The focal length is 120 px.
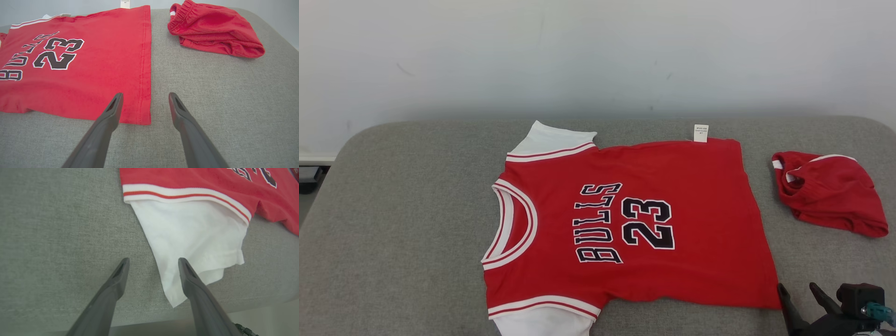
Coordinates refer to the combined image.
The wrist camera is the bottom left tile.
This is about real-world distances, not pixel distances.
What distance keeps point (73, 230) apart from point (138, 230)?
0.054 metres

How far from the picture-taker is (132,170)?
0.112 metres

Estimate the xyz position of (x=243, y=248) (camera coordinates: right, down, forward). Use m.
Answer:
(0.123, -0.005, 0.155)

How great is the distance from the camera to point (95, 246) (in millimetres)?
103

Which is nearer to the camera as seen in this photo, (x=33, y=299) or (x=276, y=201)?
(x=33, y=299)

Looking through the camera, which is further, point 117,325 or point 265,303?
point 265,303

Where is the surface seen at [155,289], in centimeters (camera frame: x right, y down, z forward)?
(0.6, 3.9, 12.8)

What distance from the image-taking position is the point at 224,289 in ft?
0.503

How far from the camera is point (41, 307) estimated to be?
99mm

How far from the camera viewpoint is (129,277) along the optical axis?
0.117 m

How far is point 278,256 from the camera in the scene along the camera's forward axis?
0.588 ft

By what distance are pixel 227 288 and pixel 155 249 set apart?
0.112 meters

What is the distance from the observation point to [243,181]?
0.157 metres

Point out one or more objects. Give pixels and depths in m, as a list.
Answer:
- white sleeve (193, 234): 0.129 m

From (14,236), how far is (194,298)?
0.133 m

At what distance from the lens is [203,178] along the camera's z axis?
137mm

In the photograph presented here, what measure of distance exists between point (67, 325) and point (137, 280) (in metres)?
0.072

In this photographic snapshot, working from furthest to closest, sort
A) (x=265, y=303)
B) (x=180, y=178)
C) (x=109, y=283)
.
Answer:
(x=265, y=303) → (x=180, y=178) → (x=109, y=283)
